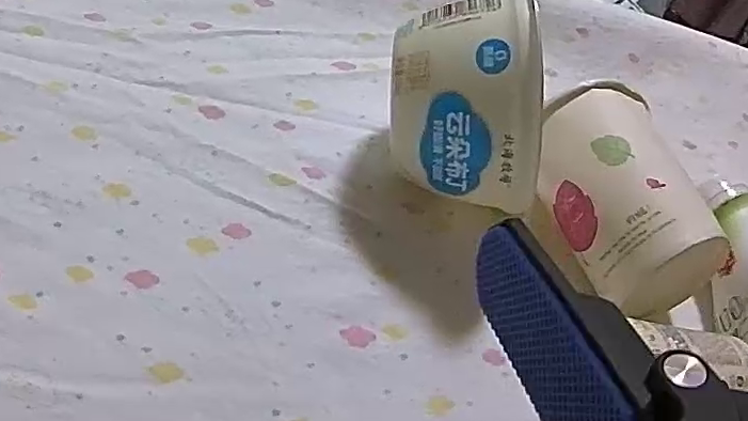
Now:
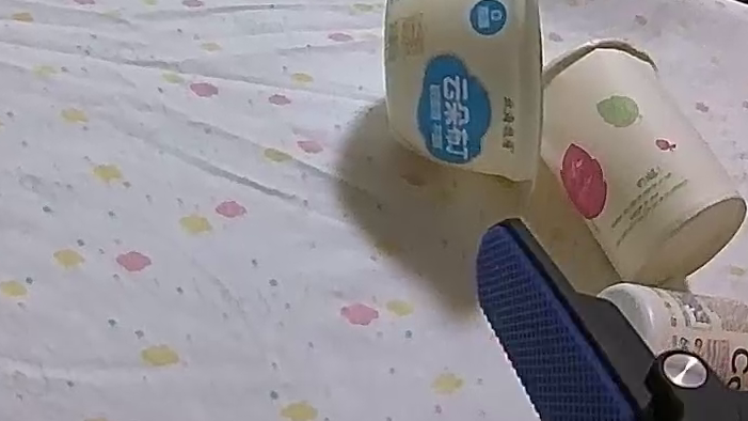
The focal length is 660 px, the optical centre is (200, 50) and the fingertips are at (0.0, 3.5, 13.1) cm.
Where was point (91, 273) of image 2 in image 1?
[100, 288]
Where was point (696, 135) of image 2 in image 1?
[683, 173]
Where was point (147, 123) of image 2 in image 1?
[156, 143]
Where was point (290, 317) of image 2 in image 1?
[291, 338]
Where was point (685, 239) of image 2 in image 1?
[670, 274]
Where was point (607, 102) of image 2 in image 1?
[601, 140]
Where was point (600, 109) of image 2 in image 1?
[594, 147]
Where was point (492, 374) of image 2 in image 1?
[482, 397]
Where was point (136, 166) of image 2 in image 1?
[144, 185]
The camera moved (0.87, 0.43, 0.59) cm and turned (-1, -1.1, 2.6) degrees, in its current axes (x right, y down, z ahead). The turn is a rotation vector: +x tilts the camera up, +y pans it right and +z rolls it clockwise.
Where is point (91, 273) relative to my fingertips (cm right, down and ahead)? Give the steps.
Match in image 1: (100, 288)
Lens distortion: small
With the camera's turn undone = (100, 288) rotated by (1, 1.1, -2.6) degrees = (124, 278)
Disparity in x = 124 - 91 = 33 px
Pixels from centre = 124 - 200 = -76 px
Depth = (focal length · move right - pixels from centre · move ahead) / disparity = (660 · 0.87 - (-76) · 0.59) / 33 = (574.2 - (-44.84)) / 33 = 619.04 / 33 = 18.8 cm
Right of the camera ≈ -3.3 cm
Down from the camera ≈ 6.7 cm
Offset = (right, down, depth) - fingertips = (-3.3, 6.7, 18.8) - (0.0, 3.5, 13.1) = (-3.3, 3.2, 5.7) cm
Between the fingers? no
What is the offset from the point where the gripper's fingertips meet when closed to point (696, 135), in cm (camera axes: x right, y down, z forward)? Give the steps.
Match in image 1: (683, 173)
Lens distortion: too large to triangulate
Estimated depth ≈ 18.5 cm
Right of the camera ≈ 17.7 cm
Down from the camera ≈ 3.0 cm
Offset = (right, down, depth) - fingertips = (17.7, 3.0, 18.5) - (0.0, 3.5, 13.1) = (17.7, -0.5, 5.4) cm
Between the fingers? no
